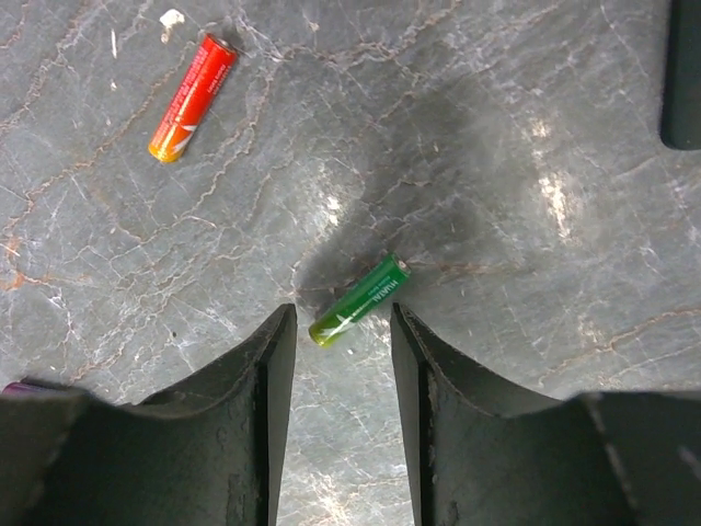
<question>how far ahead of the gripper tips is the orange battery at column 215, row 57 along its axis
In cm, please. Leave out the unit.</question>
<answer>4.6</answer>
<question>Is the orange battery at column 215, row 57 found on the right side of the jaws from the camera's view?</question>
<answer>no</answer>
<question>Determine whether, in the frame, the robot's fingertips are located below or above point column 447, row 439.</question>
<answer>above</answer>
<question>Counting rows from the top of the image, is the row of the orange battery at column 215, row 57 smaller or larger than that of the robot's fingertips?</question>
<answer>smaller</answer>
